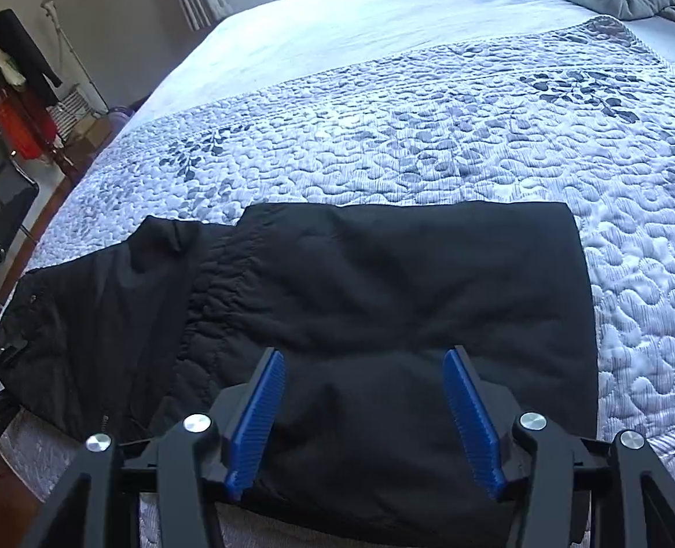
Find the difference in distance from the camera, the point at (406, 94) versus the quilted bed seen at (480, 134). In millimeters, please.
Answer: 110
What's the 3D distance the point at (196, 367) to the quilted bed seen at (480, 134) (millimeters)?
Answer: 359
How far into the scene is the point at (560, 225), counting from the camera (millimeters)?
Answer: 205
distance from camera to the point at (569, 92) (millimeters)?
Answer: 355
